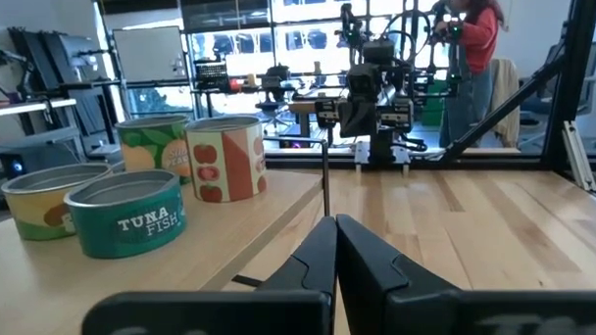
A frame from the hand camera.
### the spot at (58,38) further from lens than the spot at (10,147)
Write 1 for yes and 0 for no.
1

### Along the optical axis, what's the offset from the spot at (129,243) to the spot at (580,234)?
0.25 m.

### Which of these is closer to the viewer: the spot at (69,149) or the spot at (217,99)?
The spot at (69,149).

### The spot at (9,111) — depth?
2.84 m.

### Next, the distance between the spot at (69,149) and the spot at (129,243).
3.56 m.

